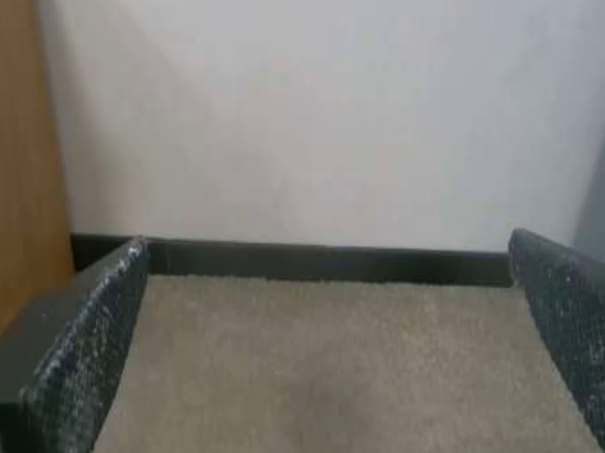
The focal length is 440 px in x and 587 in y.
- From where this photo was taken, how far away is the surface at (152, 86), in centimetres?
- I'd say 62.7 cm.
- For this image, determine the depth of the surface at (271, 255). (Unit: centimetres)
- Around 75.1 cm.
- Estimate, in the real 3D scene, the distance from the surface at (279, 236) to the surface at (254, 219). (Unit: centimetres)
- Close to 4.9 cm.
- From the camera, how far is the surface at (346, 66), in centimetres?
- 62.9 cm, roughly.
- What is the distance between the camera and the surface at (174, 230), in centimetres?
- Around 72.9 cm.
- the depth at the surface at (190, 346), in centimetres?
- It's 63.8 cm away.
